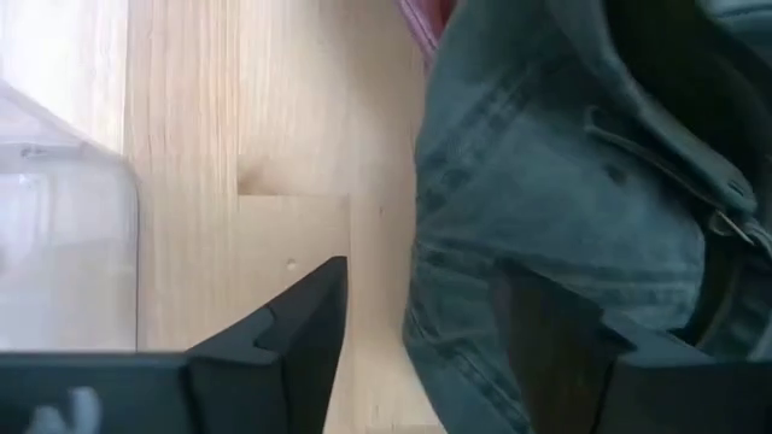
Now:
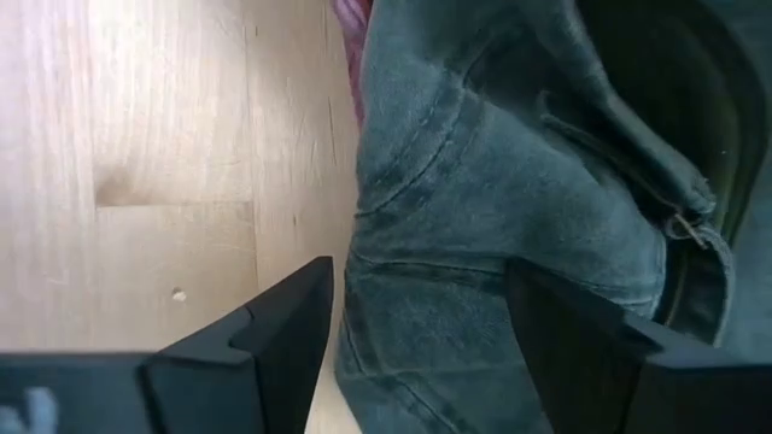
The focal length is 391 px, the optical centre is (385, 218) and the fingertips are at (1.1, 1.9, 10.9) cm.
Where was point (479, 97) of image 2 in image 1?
[516, 111]
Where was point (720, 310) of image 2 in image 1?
[767, 306]
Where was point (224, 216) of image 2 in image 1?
[328, 205]
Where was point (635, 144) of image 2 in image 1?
[671, 149]
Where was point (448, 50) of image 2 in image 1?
[500, 71]
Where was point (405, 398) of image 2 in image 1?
[462, 365]
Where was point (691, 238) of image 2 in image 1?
[737, 234]
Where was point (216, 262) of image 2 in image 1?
[320, 240]
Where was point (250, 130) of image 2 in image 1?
[348, 138]
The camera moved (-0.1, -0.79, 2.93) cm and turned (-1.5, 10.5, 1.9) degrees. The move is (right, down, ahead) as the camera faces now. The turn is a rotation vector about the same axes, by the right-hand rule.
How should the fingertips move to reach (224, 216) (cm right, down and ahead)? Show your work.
Match in image 1: (328, 205)
Lens distortion: small
Without the rotation = (328, 205) rotated by (1.5, -10.5, -1.9) degrees = (251, 197)
Disparity in x = 251 − 224 = 27 px
Pixels from centre = 251 − 385 = -134 px
Depth = (focal length × move right − pixels from centre × move ahead) / disparity = (391 × (-0.1) − (-134) × 2.93) / 27 = (-39.1 − (-392.62)) / 27 = 353.52 / 27 = 13.1 cm
Right of the camera = (x − centre x) × depth / focal length = (224 − 385) × 13.1 / 391 = -5.4 cm
Down from the camera = (y − centre y) × depth / focal length = (216 − 218) × 13.1 / 391 = -0.1 cm
From the fingertips = (right, down, depth) − fingertips = (-5.4, -0.1, 13.1) − (1.1, 1.9, 10.9) = (-6.5, -2.0, 2.2) cm
Between the fingers? no
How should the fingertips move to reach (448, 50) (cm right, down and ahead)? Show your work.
Match in image 1: (500, 71)
Lens distortion: small, but the parallax is too slight for a reliable depth
Depth by eye ≈ 9.7 cm
Right of the camera = (x − centre x) × depth / focal length = (448 − 385) × 9.7 / 391 = 1.6 cm
Down from the camera = (y − centre y) × depth / focal length = (50 − 218) × 9.7 / 391 = -4.2 cm
From the fingertips = (right, down, depth) − fingertips = (1.6, -4.2, 9.7) − (1.1, 1.9, 10.9) = (0.5, -6.1, -1.2) cm
Between the fingers? no
